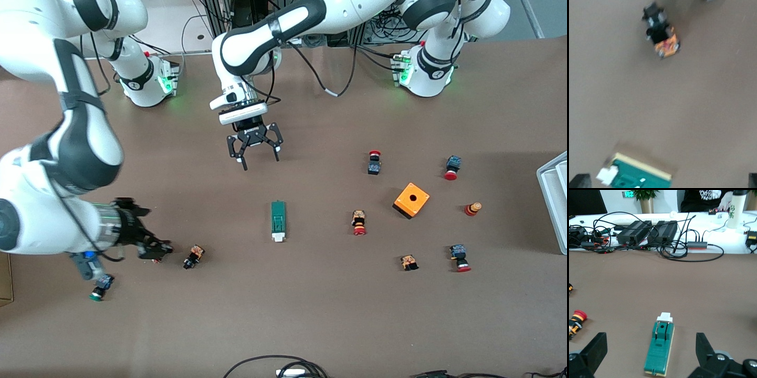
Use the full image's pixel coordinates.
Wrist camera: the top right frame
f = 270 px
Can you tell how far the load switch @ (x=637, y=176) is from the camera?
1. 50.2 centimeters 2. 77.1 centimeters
1
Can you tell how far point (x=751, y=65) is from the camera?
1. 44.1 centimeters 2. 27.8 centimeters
1
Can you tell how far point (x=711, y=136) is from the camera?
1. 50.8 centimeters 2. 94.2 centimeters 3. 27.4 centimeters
1
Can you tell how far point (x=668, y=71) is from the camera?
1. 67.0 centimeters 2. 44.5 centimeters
2
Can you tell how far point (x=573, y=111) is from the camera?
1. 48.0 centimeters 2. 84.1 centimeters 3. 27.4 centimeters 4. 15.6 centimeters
1
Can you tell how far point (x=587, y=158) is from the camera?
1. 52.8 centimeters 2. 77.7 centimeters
1
